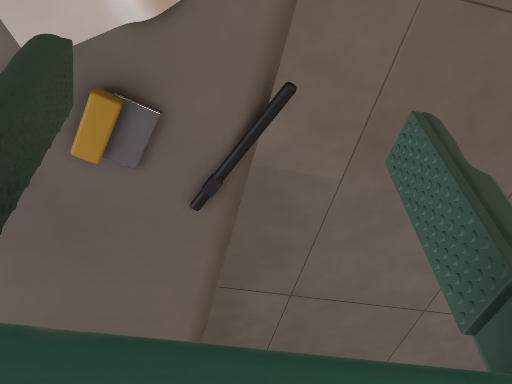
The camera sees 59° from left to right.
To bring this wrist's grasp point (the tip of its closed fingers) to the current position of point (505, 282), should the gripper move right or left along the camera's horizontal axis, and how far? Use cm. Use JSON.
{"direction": "right", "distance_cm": 5.6}

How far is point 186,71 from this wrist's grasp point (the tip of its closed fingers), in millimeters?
213

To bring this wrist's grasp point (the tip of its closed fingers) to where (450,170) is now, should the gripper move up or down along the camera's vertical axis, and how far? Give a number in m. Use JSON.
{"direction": "down", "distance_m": 0.021}

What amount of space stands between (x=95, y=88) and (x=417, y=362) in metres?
2.055

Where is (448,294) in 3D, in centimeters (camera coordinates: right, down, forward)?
(4.8, 2.5, 11.2)

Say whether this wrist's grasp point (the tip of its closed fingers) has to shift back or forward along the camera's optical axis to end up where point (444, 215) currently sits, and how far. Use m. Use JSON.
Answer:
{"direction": "back", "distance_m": 0.024}

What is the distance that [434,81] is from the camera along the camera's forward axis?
116.9 centimetres

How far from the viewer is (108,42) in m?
0.324

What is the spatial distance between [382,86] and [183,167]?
90.5cm

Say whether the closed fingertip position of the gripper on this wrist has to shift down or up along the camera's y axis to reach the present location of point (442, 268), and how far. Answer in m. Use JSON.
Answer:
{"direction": "down", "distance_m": 0.046}

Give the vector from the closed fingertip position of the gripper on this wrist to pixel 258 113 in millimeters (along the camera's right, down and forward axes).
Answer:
(5, -38, 230)

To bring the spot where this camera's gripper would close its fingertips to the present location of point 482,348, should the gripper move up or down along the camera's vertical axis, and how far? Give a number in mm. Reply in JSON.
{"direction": "down", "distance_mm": 62}

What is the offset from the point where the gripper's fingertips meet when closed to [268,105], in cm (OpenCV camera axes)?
(1.3, -4.2, 21.2)

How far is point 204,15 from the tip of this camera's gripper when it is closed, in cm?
20.0

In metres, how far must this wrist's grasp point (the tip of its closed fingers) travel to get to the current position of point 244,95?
0.217

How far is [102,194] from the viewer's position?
0.409 meters

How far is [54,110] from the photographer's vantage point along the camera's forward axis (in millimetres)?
120

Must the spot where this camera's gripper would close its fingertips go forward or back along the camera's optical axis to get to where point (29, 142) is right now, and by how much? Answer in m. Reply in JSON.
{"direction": "back", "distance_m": 0.038}

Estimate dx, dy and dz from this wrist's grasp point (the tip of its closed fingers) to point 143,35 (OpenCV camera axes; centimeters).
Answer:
(-7.7, -8.5, 17.9)

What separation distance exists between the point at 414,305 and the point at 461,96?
892 mm
